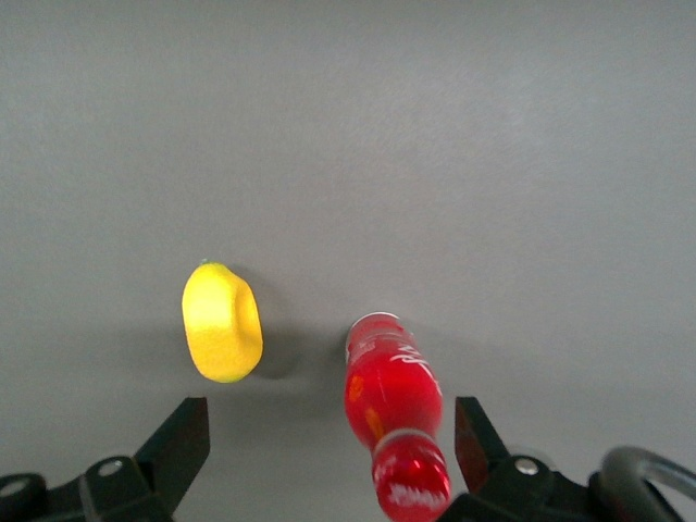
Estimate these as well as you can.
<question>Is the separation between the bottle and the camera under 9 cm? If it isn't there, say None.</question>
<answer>No</answer>
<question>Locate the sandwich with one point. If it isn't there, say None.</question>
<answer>None</answer>
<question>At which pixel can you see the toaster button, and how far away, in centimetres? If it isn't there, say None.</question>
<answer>None</answer>
